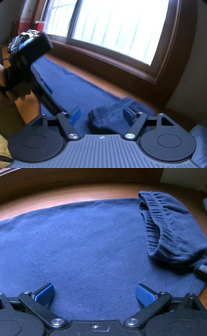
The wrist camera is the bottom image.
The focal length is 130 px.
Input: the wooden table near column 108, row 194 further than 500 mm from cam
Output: Nope.
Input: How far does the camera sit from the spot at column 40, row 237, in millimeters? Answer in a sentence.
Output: In camera coordinates, the spot at column 40, row 237 has a depth of 176 mm.
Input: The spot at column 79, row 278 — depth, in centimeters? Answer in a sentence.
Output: Relative to the camera, the spot at column 79, row 278 sits at a depth of 14.6 cm.
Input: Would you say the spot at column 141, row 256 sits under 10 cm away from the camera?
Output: Nope.
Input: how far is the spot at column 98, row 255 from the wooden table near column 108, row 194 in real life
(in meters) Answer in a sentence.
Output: Measured point to point, the wooden table near column 108, row 194 and the spot at column 98, row 255 are 0.175 m apart.
